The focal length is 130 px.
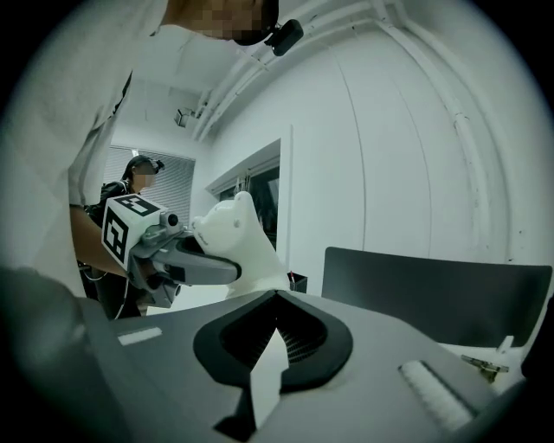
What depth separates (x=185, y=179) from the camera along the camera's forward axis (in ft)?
6.405

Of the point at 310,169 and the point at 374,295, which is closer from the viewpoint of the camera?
the point at 374,295

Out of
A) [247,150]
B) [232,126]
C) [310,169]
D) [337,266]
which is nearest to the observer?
[337,266]

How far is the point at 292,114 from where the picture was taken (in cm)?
83.3

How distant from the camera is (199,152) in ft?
6.589

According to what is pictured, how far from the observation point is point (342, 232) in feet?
2.012

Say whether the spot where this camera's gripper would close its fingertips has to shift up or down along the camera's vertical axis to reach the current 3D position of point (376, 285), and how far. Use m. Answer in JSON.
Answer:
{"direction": "down", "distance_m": 0.130}

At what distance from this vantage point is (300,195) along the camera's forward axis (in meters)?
0.790

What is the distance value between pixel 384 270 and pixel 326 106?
0.938 metres

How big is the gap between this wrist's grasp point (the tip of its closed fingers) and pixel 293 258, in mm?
746

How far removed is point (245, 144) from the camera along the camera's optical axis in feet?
4.196

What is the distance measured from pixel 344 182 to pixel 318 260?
43.9 centimetres

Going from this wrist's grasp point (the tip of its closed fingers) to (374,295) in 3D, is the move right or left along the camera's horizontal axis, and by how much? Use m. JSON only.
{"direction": "right", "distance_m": 0.296}

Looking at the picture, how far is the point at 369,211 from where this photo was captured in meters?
0.523

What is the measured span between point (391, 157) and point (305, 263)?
71.9 centimetres

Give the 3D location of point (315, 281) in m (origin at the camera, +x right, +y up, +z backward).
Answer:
(0.219, -0.338, -0.710)

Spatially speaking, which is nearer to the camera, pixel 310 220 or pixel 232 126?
pixel 310 220

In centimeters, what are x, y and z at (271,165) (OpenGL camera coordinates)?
(-6.4, 58.1, -124.5)

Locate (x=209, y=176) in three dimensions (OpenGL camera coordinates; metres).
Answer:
(-1.181, 0.814, -2.057)

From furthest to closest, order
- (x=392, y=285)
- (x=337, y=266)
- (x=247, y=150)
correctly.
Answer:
(x=247, y=150), (x=337, y=266), (x=392, y=285)

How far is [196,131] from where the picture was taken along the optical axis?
174.3 centimetres

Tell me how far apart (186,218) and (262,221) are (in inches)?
60.30

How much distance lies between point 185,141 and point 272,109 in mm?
1826

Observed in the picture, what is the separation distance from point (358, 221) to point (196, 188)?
247.5 cm

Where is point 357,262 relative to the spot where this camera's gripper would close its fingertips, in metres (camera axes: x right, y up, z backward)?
(0.253, -0.067, -0.250)

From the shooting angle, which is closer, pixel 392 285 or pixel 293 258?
pixel 392 285

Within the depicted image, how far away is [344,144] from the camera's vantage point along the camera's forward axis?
1.935 feet
